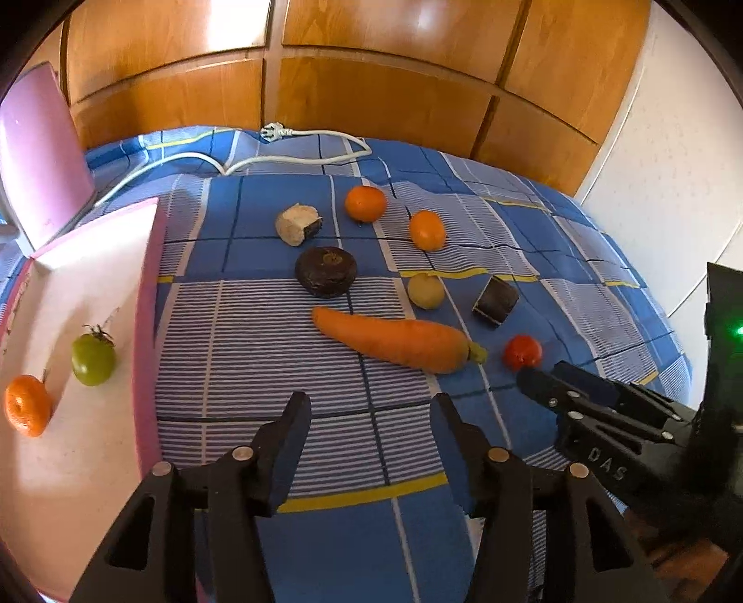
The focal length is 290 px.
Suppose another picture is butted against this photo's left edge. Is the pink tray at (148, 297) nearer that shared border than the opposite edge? yes
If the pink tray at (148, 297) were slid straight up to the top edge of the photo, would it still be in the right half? no
